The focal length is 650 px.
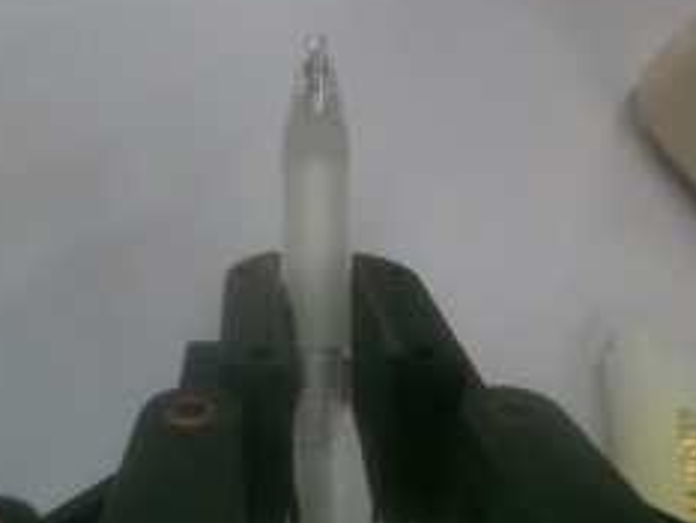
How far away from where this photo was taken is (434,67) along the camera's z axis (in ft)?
0.663

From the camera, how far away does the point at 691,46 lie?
18.4cm

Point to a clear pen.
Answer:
(315, 180)

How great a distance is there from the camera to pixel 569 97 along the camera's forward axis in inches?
8.31

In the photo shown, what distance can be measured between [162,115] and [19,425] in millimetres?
87

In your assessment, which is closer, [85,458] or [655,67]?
[85,458]

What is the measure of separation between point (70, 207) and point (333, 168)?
90 millimetres

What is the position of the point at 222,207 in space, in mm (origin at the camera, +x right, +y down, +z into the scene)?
(-33, -14, 165)

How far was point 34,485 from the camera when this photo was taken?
128mm

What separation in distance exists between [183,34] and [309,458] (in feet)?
0.456

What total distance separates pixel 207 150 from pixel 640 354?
119 millimetres

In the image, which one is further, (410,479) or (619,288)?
(619,288)

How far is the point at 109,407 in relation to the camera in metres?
0.138

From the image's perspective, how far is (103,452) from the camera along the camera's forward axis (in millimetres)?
135

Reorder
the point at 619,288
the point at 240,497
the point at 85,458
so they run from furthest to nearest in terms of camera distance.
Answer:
the point at 619,288, the point at 85,458, the point at 240,497

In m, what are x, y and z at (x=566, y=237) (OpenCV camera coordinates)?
(0.059, -0.007, 0.190)

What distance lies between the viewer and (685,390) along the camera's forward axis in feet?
0.537

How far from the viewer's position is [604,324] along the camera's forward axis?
0.182 m
